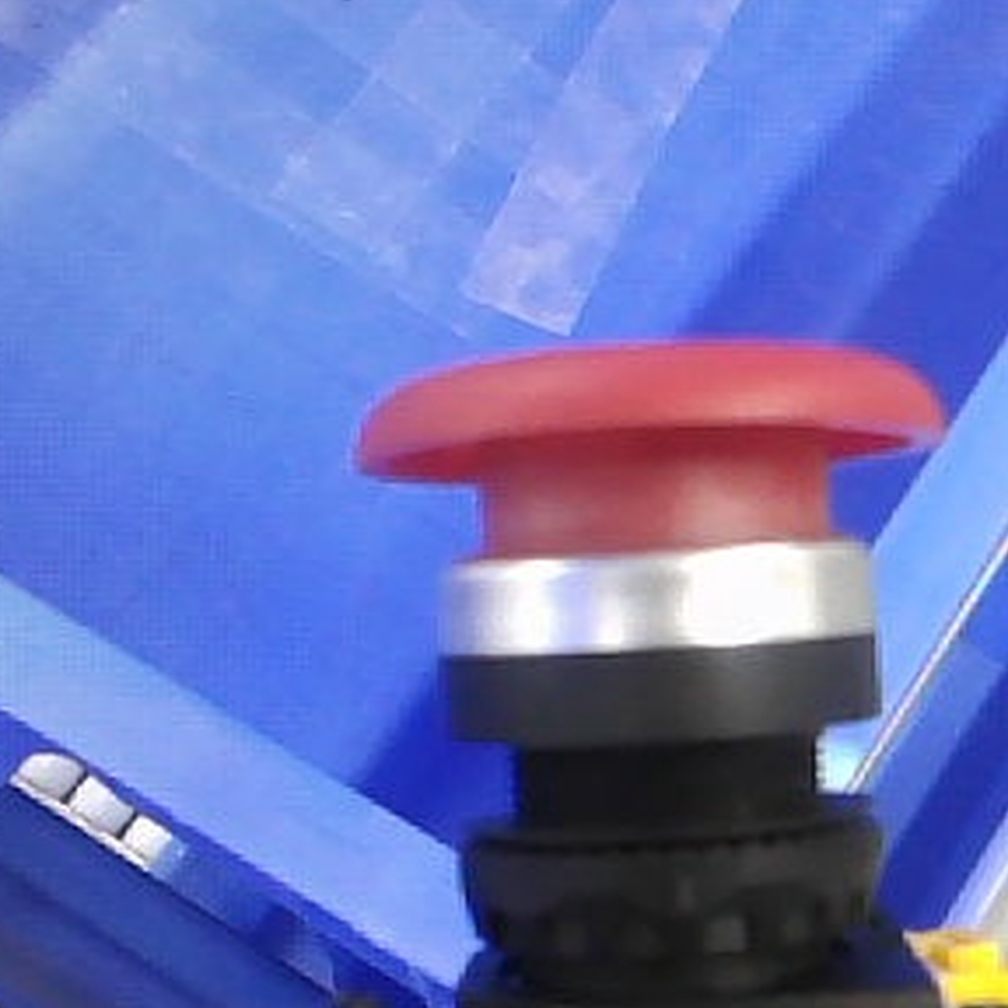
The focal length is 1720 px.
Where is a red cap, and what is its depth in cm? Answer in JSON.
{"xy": [701, 442], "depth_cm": 10.9}
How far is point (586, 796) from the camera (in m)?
0.114
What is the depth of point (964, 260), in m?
0.452
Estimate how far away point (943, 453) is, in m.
0.253
